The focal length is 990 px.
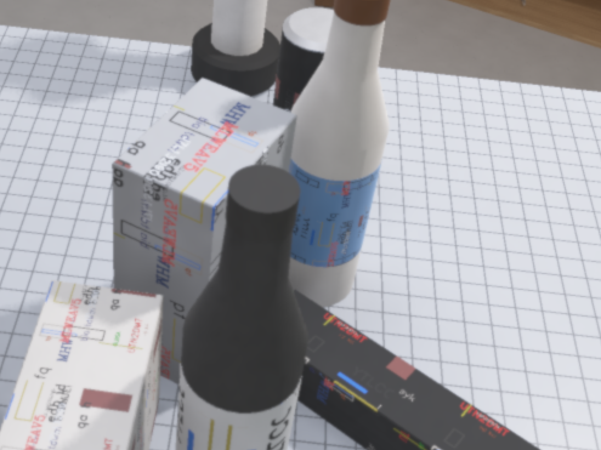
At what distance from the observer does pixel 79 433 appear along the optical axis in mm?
465

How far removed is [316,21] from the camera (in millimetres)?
687

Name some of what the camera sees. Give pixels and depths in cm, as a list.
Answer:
- bottle (340, 142): 57.8 cm

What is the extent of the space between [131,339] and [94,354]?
0.071ft

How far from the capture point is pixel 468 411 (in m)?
0.579

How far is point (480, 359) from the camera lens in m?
0.660

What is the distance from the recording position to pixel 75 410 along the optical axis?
0.474 meters

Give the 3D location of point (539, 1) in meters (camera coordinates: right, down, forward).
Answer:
(0.560, -0.525, 2.365)

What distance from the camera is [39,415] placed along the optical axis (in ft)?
1.540

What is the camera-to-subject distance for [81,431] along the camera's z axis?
46.6 centimetres

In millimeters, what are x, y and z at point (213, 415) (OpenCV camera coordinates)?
(-42, 91, 472)

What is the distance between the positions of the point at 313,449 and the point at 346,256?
0.128 m

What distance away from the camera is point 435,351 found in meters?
0.661
